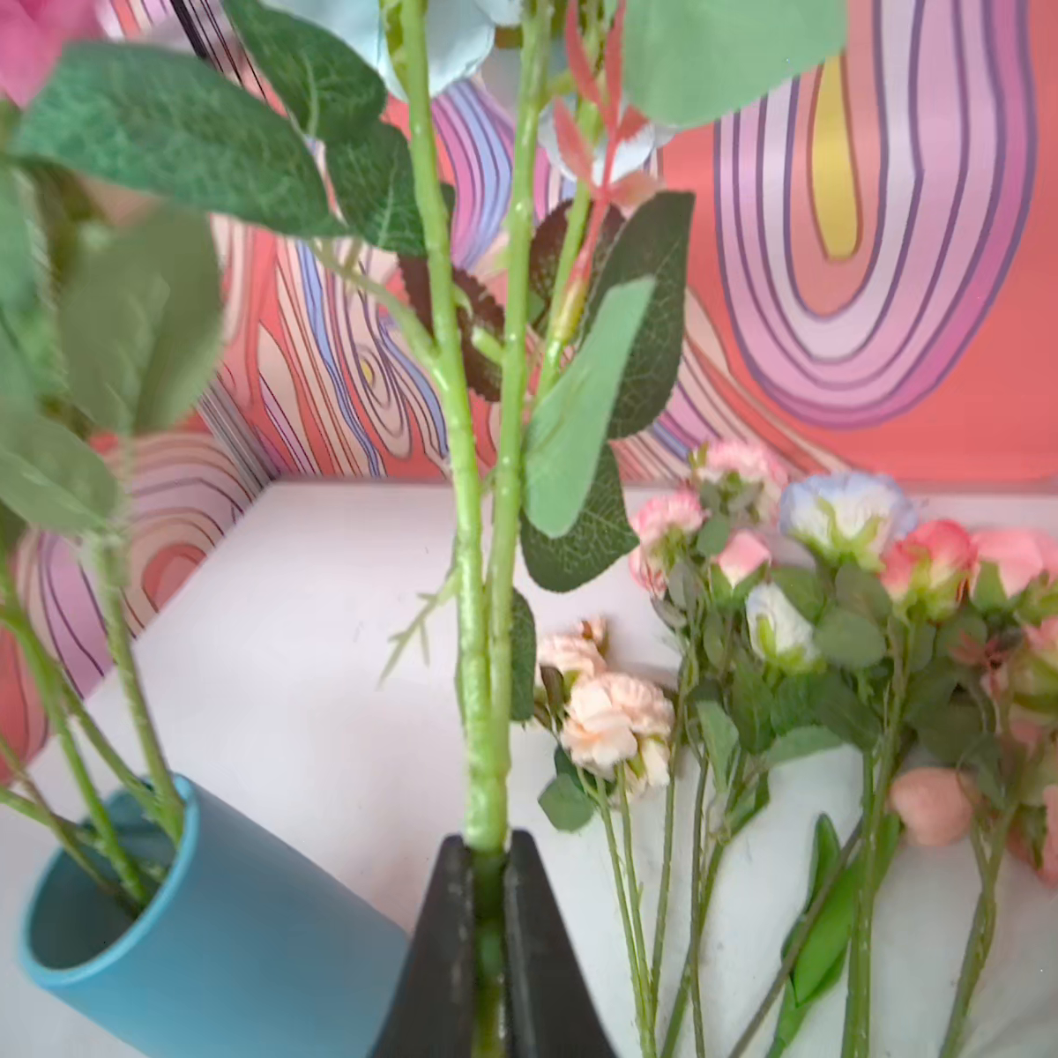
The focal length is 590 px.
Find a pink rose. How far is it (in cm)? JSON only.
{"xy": [927, 791], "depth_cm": 32.1}
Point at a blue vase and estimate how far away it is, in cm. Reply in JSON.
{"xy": [257, 960], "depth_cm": 23.6}
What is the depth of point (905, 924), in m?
0.306
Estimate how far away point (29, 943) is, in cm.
21.2
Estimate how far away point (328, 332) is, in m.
0.701
